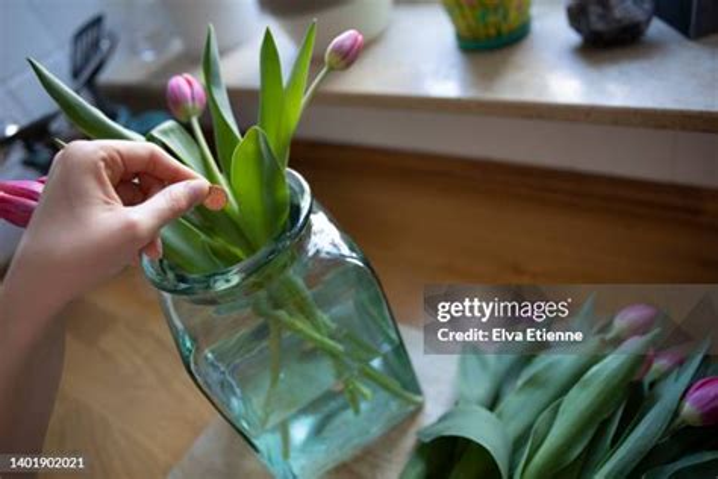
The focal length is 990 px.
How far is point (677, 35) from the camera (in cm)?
96.0
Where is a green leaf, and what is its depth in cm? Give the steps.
Pixel: (218, 103)
Edge pixels: (209, 26), (229, 170)
Apparent size = √((229 − 209)² + (170 − 26)²) = 145 px
Real size ≈ 11.3 cm
Depth = focal length × real size ÷ apparent size = 990 × 11.3 ÷ 145 = 77.2 cm
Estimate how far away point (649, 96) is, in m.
0.891
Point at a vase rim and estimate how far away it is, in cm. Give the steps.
Pixel: (246, 266)
Edge pixels: (164, 291), (311, 208)
Apparent size = √((311 − 164)² + (291 − 208)²) = 169 px
Real size ≈ 12.2 cm
Depth = focal length × real size ÷ apparent size = 990 × 12.2 ÷ 169 = 71.5 cm
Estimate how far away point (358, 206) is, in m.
1.103
